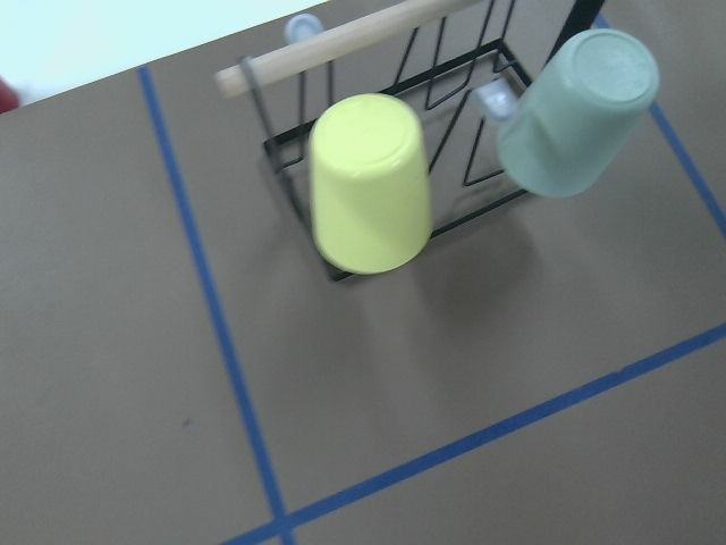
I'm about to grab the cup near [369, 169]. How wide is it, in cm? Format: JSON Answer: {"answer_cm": 6}
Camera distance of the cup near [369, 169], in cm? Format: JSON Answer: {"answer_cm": 26}
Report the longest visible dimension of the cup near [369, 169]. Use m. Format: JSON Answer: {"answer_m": 0.10}
